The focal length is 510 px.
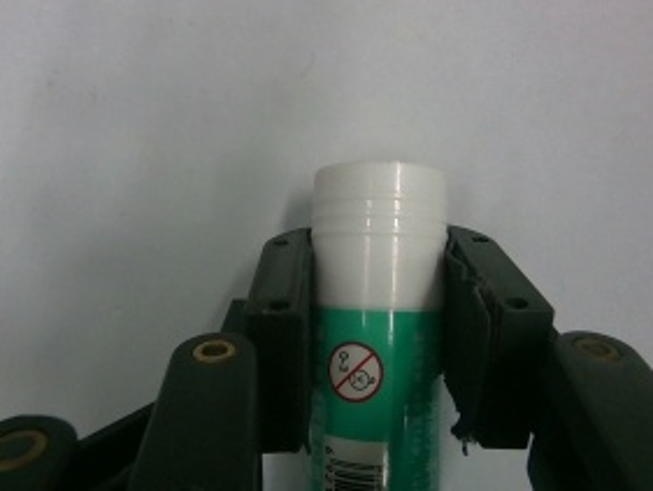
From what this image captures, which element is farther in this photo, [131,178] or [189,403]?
[131,178]

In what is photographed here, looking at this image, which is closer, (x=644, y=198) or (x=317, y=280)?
(x=317, y=280)

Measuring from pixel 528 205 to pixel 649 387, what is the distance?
0.058m

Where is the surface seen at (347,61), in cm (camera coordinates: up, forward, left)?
(4.1, 11.4, -0.5)

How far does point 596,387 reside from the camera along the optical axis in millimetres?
60

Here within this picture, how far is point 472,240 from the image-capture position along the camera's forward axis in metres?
0.089

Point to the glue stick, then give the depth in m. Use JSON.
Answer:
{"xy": [377, 324], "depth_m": 0.081}

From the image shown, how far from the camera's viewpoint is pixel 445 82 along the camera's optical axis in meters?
0.114

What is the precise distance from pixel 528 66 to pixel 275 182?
2.47 inches

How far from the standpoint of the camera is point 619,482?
0.160 feet

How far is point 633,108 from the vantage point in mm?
113

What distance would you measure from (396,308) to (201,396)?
3.4cm

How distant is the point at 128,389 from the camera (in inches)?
4.34

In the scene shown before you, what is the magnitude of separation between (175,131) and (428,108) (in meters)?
0.057

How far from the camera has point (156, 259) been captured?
0.112 metres

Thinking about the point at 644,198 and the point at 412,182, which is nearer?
the point at 412,182

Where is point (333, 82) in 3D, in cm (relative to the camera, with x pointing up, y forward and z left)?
(3.7, 11.4, -0.2)

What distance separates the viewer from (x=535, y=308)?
0.068m
